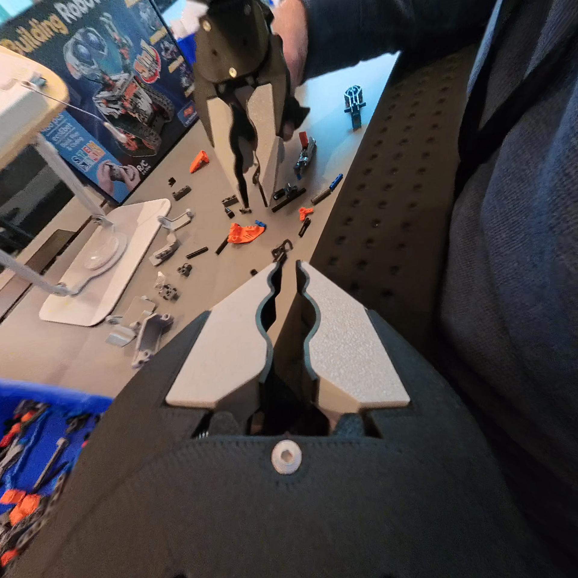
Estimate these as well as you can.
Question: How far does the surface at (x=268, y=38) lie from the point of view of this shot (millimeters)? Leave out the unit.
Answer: 199

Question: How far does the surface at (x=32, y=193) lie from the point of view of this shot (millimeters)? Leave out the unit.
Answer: 1125

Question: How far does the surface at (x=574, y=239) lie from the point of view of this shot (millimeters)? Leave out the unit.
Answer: 79

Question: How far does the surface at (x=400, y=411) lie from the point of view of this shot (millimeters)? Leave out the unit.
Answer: 62

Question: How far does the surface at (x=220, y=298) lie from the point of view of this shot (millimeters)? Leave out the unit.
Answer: 256

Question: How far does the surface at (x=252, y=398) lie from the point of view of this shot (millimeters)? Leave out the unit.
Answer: 70

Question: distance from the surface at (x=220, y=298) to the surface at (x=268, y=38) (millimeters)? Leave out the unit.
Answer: 229

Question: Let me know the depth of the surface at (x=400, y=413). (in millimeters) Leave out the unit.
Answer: 61

